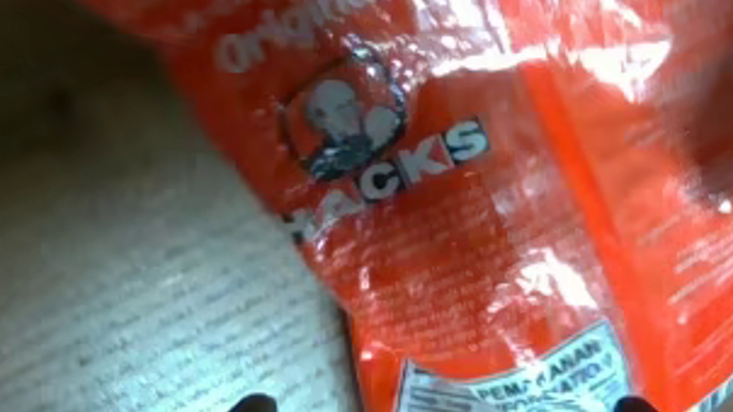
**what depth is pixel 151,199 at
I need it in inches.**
5.4 inches.

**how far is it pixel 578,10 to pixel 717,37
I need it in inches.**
1.0 inches.

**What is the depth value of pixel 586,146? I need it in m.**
0.118 meters.

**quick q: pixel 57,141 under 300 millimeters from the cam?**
Yes.

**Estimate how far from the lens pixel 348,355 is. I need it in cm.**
15.5 centimeters.

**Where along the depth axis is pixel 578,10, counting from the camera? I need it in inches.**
4.4 inches.

